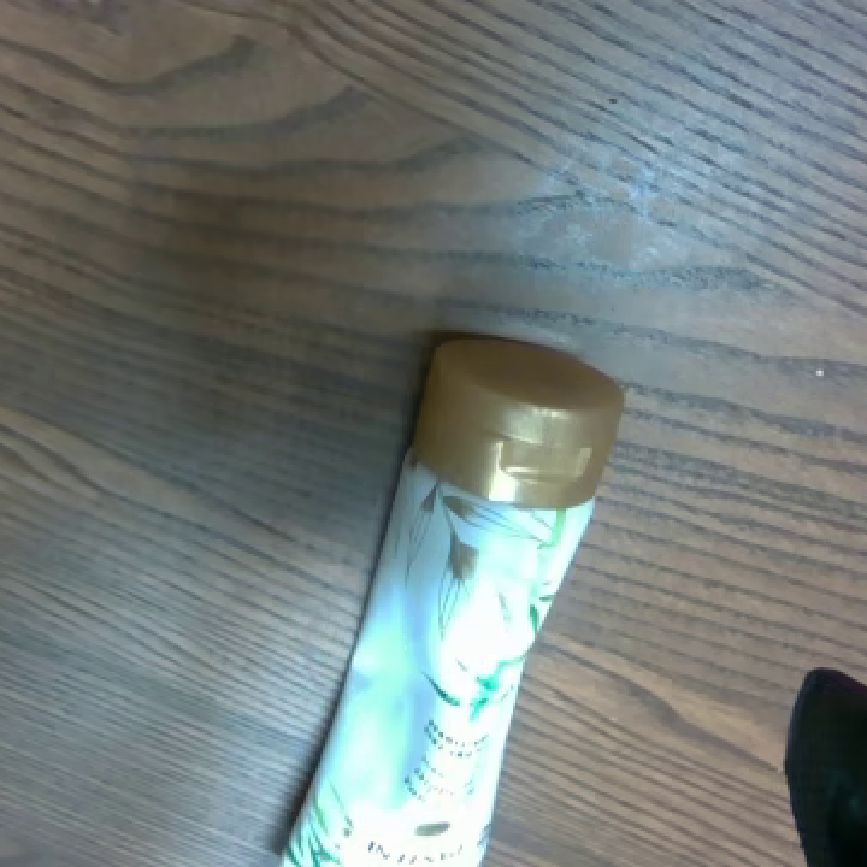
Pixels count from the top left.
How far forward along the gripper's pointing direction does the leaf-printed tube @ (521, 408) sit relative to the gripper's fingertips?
Roughly 86 mm.
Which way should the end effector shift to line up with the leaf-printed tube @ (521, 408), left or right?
Right.
